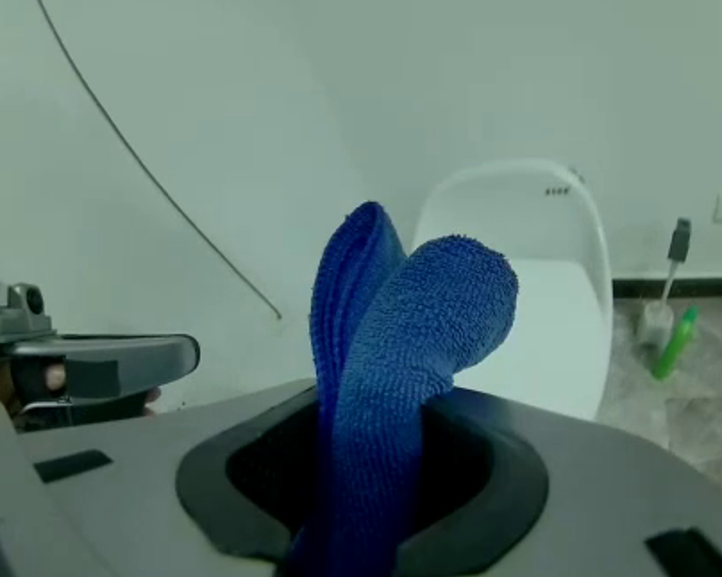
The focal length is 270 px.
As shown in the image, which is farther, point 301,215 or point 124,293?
point 301,215

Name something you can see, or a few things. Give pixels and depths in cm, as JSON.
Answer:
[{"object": "cloth", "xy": [395, 334], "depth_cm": 8.4}, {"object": "toilet", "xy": [554, 290], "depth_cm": 42.9}]

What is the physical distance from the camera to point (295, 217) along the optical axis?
2.601ft

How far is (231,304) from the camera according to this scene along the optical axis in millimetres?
654

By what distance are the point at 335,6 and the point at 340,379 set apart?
1056 mm

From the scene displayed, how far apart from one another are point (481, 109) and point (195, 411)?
0.90 metres

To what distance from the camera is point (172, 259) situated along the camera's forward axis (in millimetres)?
530

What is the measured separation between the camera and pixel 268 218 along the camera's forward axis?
71.7cm

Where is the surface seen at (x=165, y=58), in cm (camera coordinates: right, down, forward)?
(-45.7, -50.4, 40.3)

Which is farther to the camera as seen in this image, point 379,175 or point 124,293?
point 379,175

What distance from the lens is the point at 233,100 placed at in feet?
1.88

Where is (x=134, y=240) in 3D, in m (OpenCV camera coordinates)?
(-0.468, -0.085, 0.462)

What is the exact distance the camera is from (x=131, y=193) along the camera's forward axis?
0.43 metres

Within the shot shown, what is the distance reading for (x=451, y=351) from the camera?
0.09 meters

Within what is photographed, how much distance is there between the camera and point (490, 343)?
0.317 feet

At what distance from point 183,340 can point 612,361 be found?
1.05 m

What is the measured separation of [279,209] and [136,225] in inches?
15.00

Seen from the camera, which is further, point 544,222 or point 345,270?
point 544,222
